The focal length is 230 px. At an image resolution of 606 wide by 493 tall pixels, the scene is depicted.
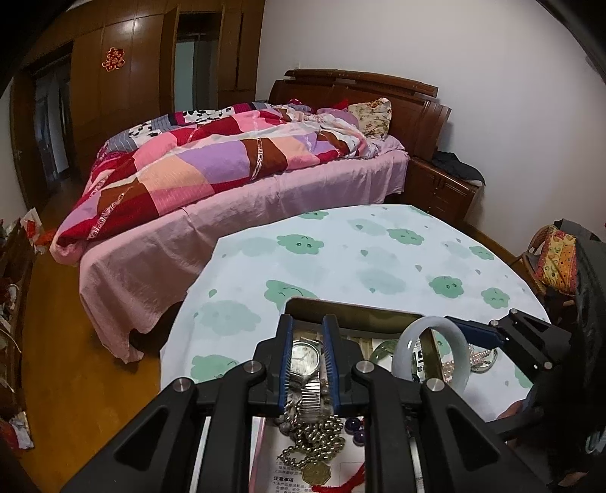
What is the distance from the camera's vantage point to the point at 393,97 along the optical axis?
1413mm

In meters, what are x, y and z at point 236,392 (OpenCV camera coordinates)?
(-0.023, 0.042, 0.065)

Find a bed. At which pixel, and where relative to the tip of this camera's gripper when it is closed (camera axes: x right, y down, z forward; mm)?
(235, 197), offset (-239, -251, 620)

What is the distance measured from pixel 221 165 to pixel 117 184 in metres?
0.405

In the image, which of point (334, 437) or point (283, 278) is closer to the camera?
point (334, 437)

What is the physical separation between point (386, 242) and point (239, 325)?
0.864 ft

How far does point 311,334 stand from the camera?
0.228 m

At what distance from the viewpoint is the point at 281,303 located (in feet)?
0.841

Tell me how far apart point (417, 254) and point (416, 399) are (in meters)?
0.328

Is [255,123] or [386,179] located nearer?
[255,123]

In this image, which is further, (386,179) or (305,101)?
(305,101)

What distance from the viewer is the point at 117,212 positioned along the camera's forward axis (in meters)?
0.519

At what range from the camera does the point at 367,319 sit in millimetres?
225

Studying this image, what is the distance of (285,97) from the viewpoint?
2.134 m

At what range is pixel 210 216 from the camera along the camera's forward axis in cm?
69.5

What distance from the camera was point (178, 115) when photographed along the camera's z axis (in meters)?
1.436

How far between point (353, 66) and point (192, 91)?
2594 millimetres

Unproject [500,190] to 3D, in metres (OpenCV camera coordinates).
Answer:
(1.496, -0.540, 1.258)
